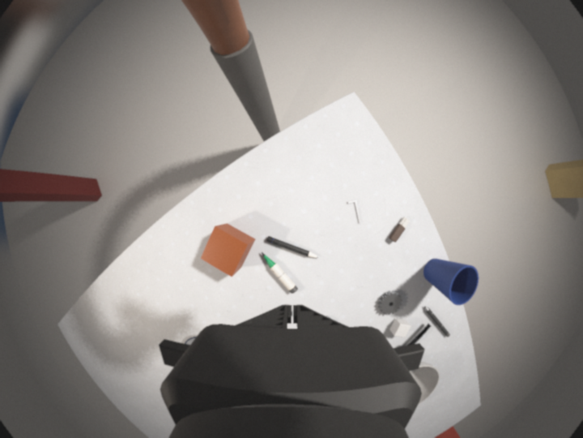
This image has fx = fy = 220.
1. Camera-wise, the pen at pixel (x=290, y=246) or the surface at (x=481, y=71), which is closer?
[A] the surface at (x=481, y=71) [B] the pen at pixel (x=290, y=246)
[B] the pen at pixel (x=290, y=246)
2. Checking: how far is the plug at pixel (x=398, y=229) from my camera right now?
[A] 74.6 cm [B] 33.8 cm [C] 50.2 cm [D] 110.8 cm
[B] 33.8 cm
3. How far from the camera would you say the hex key at pixel (x=356, y=207) is?
[A] 108.8 cm [B] 61.5 cm [C] 34.8 cm
[C] 34.8 cm
4. depth of the block at pixel (x=227, y=248)
[A] 7.3 cm [B] 15.0 cm [C] 30.7 cm [D] 63.0 cm
[C] 30.7 cm
5. Could you estimate how far the surface at (x=466, y=160) is from the camera?
[A] 165.1 cm [B] 114.4 cm
[B] 114.4 cm
6. Check: the gear at pixel (x=389, y=298) nearer than 16 cm to camera?
[A] Yes [B] No
[B] No
